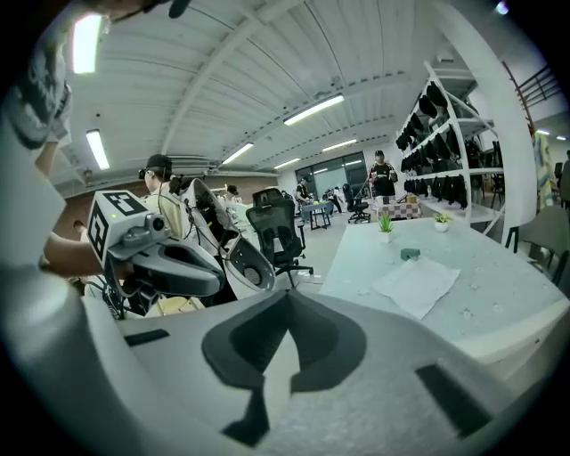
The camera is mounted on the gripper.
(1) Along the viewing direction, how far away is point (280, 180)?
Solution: Close to 532.3 cm.
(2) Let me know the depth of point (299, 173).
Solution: Roughly 502.7 cm.
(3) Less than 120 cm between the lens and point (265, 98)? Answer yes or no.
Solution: no
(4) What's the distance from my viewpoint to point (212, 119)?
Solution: Estimated at 210.4 cm.
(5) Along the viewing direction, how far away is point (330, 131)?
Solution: I'd say 374.6 cm.
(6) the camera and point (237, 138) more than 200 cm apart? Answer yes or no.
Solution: yes
